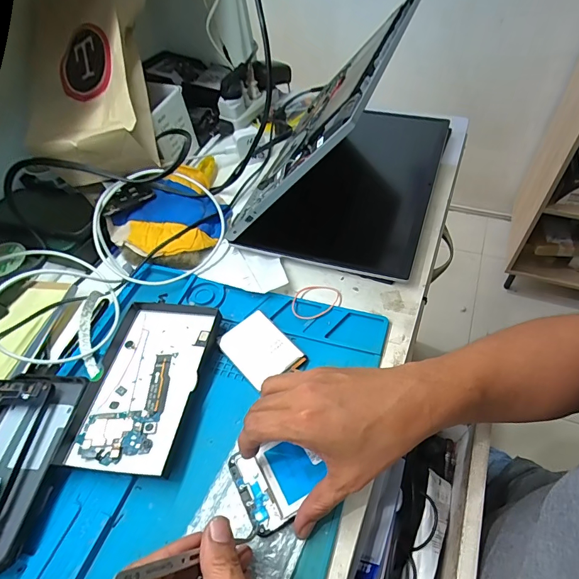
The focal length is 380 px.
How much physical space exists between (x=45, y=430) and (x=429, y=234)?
18.89 inches

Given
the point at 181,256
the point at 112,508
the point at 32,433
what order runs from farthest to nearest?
1. the point at 181,256
2. the point at 32,433
3. the point at 112,508

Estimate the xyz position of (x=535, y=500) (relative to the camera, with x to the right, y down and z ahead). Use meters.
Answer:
(0.234, 0.201, 0.313)

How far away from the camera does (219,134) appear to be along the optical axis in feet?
2.322

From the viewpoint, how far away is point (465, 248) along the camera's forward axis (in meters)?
1.468

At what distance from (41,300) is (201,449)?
0.272 metres

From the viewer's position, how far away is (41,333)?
0.455 metres

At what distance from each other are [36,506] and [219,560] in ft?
0.671

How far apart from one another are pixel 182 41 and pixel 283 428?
83.1 centimetres

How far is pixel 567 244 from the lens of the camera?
1.084 m

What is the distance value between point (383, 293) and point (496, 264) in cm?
114.7

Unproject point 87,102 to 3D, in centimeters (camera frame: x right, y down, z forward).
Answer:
(-25.3, -23.5, 54.6)

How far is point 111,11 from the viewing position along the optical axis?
1.753 feet

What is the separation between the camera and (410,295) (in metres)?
0.434

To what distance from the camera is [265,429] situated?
271 millimetres

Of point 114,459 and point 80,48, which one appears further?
point 80,48

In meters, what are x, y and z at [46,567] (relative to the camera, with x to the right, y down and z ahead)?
(-0.192, 0.225, 0.305)

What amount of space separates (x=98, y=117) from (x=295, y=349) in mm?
393

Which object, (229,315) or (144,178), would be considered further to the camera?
(144,178)

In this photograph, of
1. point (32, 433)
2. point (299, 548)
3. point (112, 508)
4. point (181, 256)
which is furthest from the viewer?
point (181, 256)

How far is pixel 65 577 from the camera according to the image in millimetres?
296

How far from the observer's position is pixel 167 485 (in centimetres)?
33.7

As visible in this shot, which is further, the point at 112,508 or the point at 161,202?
the point at 161,202
